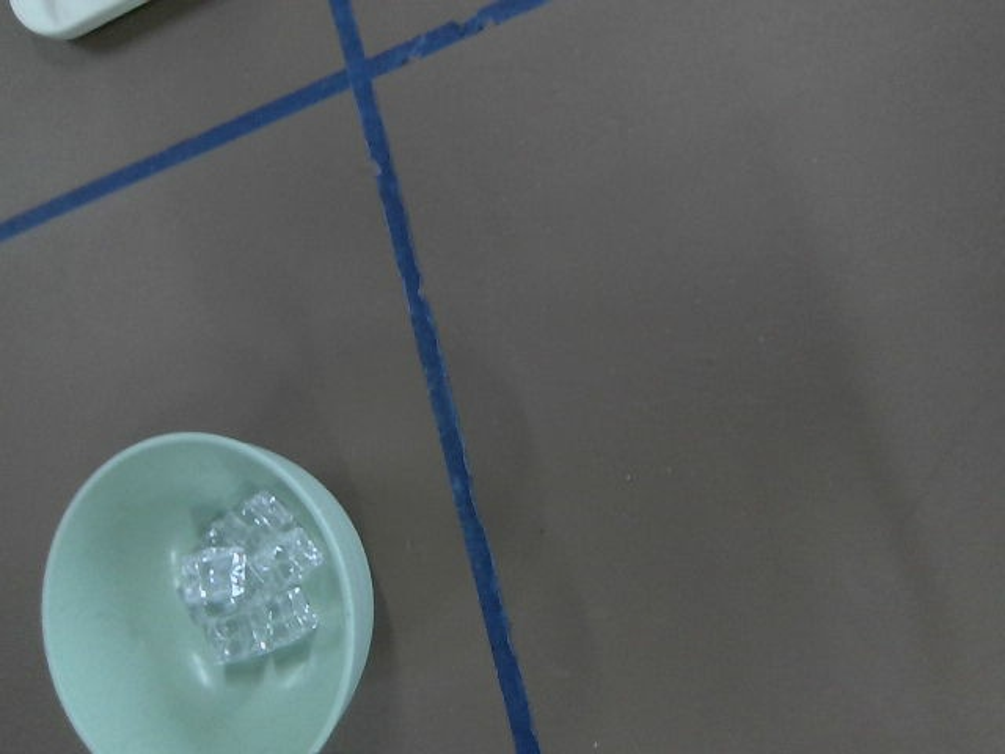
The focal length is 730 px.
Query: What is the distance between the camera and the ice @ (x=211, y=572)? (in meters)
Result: Approx. 0.315 m
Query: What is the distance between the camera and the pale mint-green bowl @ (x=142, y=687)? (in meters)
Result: Approx. 0.304 m
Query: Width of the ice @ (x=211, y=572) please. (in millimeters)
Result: Approx. 30 mm
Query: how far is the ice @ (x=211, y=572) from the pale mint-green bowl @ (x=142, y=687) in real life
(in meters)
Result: Approx. 0.053 m
